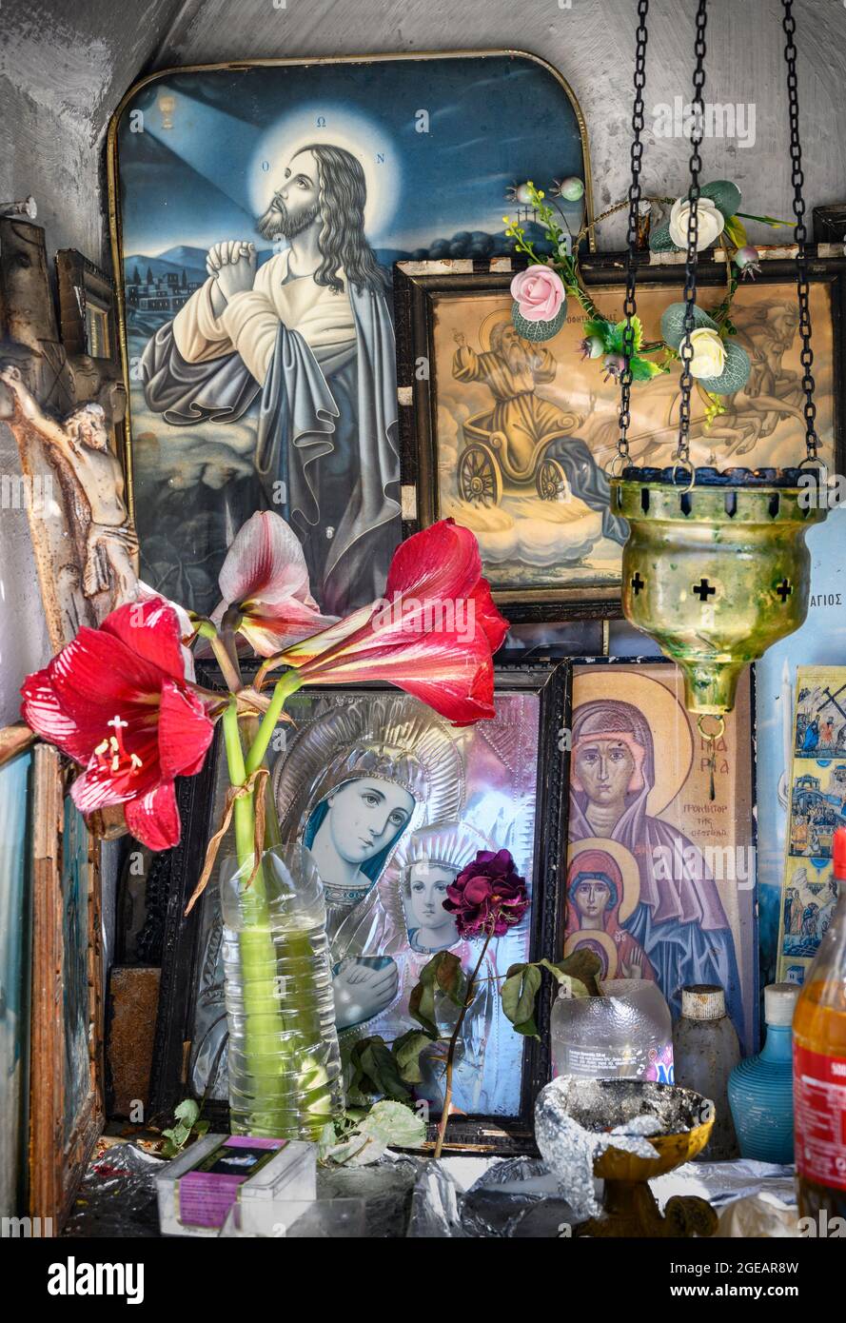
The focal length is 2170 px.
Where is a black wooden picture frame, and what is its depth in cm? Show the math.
Pixel: (542, 912)
Edges: (157, 1027), (566, 800)
Apparent size = √((566 − 157)² + (1027 − 800)²) = 468 px
Actual size ≈ 31.1 cm
Distance = focal length × actual size ÷ apparent size = 2170 × 31.1 ÷ 468 = 144.2 cm
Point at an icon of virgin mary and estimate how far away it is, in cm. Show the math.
Pixel: (652, 841)
Edges: (597, 675), (739, 1032)
Apparent size = √((739 − 597)² + (1032 − 675)²) = 384 px
Actual size ≈ 25.9 cm
Distance = focal length × actual size ÷ apparent size = 2170 × 25.9 ÷ 384 = 146.4 cm
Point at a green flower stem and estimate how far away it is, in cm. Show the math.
Pixel: (259, 980)
Edges: (231, 702), (295, 1135)
Apparent size = √((295 − 231)² + (1135 − 702)²) = 438 px
Actual size ≈ 26.9 cm
Distance = focal length × actual size ÷ apparent size = 2170 × 26.9 ÷ 438 = 133.3 cm
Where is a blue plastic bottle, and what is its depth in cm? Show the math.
Pixel: (767, 1084)
Edges: (759, 1160), (780, 983)
Apparent size = √((780 − 759)² + (1160 − 983)²) = 178 px
Actual size ≈ 11.2 cm
Distance = focal length × actual size ÷ apparent size = 2170 × 11.2 ÷ 178 = 136.5 cm
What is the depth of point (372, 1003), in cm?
144.9
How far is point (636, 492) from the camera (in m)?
1.29
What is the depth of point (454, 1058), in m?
1.43
